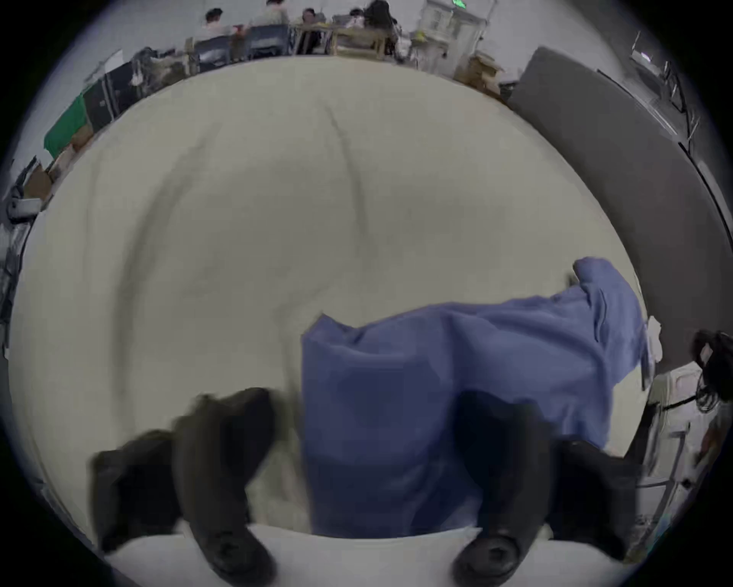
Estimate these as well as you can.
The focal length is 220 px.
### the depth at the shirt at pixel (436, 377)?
139 millimetres.

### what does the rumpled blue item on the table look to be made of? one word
Fabric

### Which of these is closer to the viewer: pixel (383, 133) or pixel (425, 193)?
Pixel (425, 193).

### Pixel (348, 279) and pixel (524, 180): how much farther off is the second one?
116 millimetres.

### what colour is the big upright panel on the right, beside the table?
Dark grey

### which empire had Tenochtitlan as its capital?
The Aztec Empire

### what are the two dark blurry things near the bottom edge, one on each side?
They look like a pair of robot grippers.

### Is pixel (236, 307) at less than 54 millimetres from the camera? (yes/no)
No.

